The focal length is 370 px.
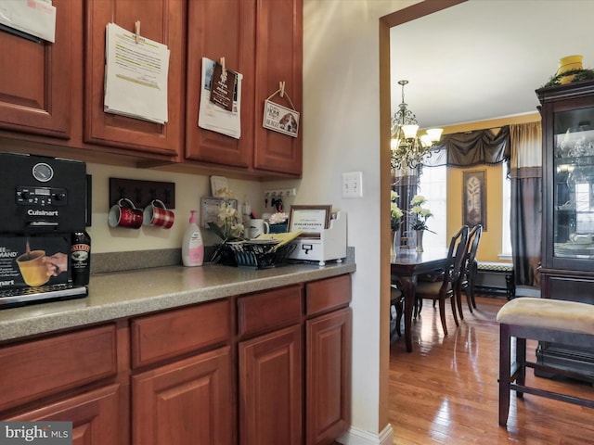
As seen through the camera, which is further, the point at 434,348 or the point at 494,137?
the point at 494,137

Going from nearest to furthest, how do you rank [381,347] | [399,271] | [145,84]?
[145,84], [381,347], [399,271]

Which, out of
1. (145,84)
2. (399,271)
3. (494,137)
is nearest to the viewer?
(145,84)

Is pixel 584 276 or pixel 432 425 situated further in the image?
pixel 584 276

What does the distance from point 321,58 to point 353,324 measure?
1.35 m

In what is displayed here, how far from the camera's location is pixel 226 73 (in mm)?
1545

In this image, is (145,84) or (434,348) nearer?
(145,84)

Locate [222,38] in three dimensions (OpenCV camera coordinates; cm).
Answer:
(-31, -77, 154)

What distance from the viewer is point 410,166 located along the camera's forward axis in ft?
14.5

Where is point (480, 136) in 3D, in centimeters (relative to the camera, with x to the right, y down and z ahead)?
(265, -124, 535)

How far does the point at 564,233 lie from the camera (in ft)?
8.85

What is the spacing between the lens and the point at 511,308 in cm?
204

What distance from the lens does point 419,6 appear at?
5.22 ft

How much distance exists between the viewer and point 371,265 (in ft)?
5.65

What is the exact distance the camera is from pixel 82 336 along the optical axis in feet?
2.88

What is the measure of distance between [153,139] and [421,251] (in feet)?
10.9

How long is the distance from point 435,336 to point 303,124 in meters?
2.52

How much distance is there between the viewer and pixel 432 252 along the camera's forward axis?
4.06 metres

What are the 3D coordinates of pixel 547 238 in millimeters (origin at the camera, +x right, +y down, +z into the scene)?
(1793, 116, 2654)

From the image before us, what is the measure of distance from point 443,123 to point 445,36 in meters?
2.89

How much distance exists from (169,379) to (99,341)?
0.24m

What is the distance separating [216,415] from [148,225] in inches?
33.3

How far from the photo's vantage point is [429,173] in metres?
5.92
